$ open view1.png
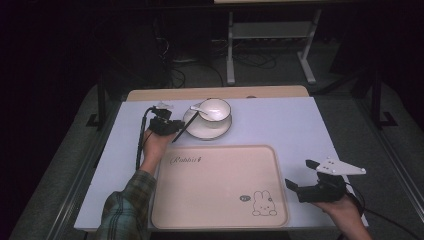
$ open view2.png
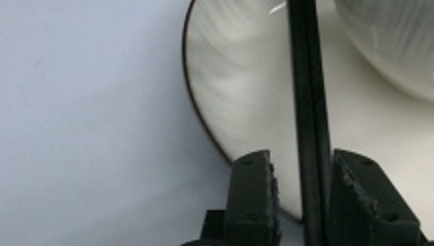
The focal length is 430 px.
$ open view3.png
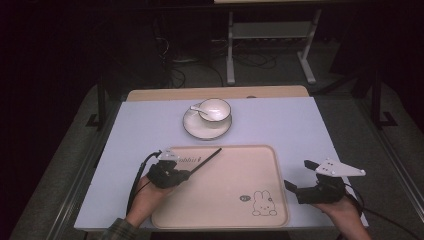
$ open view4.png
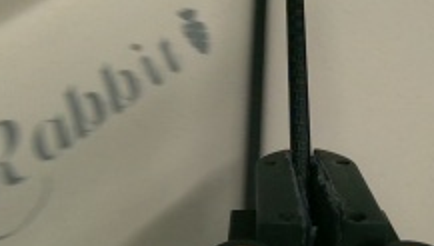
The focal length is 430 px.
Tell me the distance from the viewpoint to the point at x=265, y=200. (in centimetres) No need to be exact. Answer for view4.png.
Depth: 8 cm.

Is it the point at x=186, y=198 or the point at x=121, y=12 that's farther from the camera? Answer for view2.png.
I think the point at x=121, y=12.

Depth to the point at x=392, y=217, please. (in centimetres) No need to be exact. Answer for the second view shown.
7 cm from the camera.

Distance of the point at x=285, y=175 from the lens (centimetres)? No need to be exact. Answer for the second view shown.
About 16 cm.

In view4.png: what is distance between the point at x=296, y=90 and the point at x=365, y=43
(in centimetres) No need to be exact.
Around 6 cm.

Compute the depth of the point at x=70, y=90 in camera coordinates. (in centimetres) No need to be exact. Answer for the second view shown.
19 cm from the camera.

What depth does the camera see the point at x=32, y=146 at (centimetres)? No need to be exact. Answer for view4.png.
The depth is 14 cm.

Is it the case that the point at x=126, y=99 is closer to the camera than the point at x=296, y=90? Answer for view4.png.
No

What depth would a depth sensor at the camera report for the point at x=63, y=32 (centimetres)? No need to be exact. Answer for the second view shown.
Its depth is about 21 cm.

